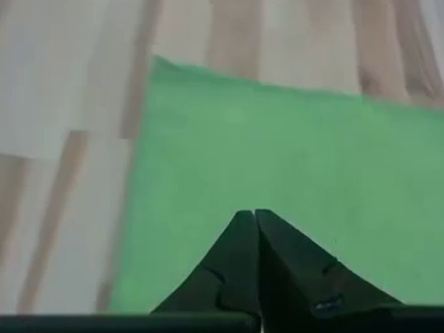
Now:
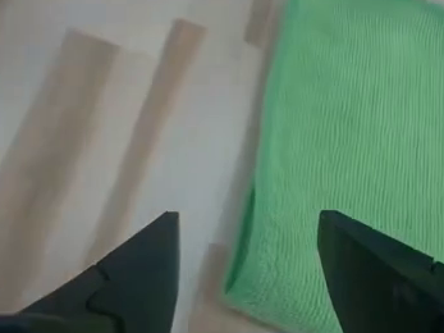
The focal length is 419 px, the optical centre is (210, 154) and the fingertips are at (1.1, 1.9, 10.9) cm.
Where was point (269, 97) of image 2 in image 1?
[137, 176]
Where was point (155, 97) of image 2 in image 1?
[57, 190]
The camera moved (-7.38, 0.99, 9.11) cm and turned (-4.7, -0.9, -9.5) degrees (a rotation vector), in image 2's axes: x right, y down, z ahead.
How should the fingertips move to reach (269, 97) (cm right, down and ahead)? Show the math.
Same point in image 1: (137, 176)
Lens distortion: small
Corrected for the turn = (137, 176) rotated by (4.7, 0.9, 9.5) degrees = (144, 130)
Disparity in x = 144 - 269 = -125 px
Pixels from centre = 144 - 210 = -66 px
Depth = (focal length * move right - pixels from centre * move ahead) / disparity = (419 * (-7.38) - (-66) * 9.11) / (-125) = (-3092.22 - (-601.26)) / (-125) = -2490.96 / (-125) = 19.9 cm
Right of the camera = (x - centre x) * depth / focal length = (269 - 210) * 19.9 / 419 = 2.8 cm
Down from the camera = (y - centre y) * depth / focal length = (97 - 154) * 19.9 / 419 = -2.7 cm
From the fingertips = (right, down, depth) - fingertips = (2.8, -2.7, 19.9) - (1.1, 1.9, 10.9) = (1.7, -4.6, 9.0) cm
Would closing now pinch that exact spot? no
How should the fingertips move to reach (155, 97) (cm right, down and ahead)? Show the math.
Same point in image 1: (57, 190)
Lens distortion: small
Corrected for the turn = (57, 190) rotated by (4.7, 0.9, 9.5) degrees = (64, 131)
Disparity in x = 64 - 155 = -91 px
Pixels from centre = 64 - 210 = -146 px
Depth = (focal length * move right - pixels from centre * move ahead) / disparity = (419 * (-7.38) - (-146) * 9.11) / (-91) = (-3092.22 - (-1330.06)) / (-91) = -1762.16 / (-91) = 19.4 cm
Right of the camera = (x - centre x) * depth / focal length = (155 - 210) * 19.4 / 419 = -2.5 cm
Down from the camera = (y - centre y) * depth / focal length = (97 - 154) * 19.4 / 419 = -2.6 cm
From the fingertips = (right, down, depth) - fingertips = (-2.5, -2.6, 19.4) - (1.1, 1.9, 10.9) = (-3.6, -4.5, 8.5) cm
Would closing now pinch that exact spot? no
